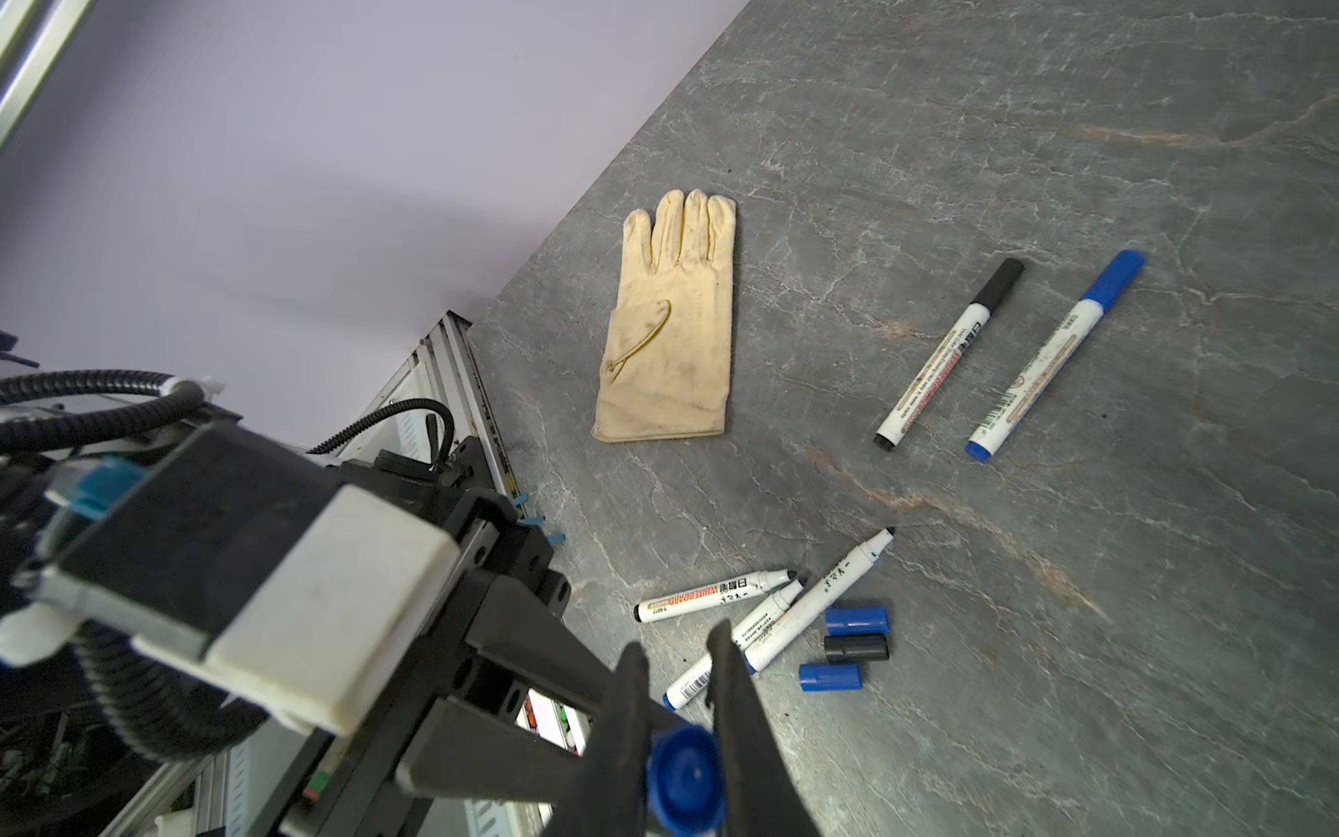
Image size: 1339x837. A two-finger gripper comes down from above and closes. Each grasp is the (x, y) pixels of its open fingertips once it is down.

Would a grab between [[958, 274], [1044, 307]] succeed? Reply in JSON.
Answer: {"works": false, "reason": "off_balance"}

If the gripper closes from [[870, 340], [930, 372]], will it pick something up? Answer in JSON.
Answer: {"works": false, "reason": "finger_hits_object"}

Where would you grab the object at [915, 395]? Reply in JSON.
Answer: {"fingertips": [[923, 347], [976, 372]]}

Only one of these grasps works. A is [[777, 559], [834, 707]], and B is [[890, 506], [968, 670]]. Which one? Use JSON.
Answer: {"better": "A", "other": "slips"}

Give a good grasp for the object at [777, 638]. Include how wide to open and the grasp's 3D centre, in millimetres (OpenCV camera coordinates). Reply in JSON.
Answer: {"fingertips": [[766, 555], [814, 707]], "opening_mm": 85, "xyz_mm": [70, 133, 299]}

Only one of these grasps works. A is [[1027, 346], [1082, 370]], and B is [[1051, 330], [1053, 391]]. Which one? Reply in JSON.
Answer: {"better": "A", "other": "too_narrow"}

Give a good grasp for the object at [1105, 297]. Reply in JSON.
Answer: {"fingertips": [[1020, 345], [1087, 376]]}

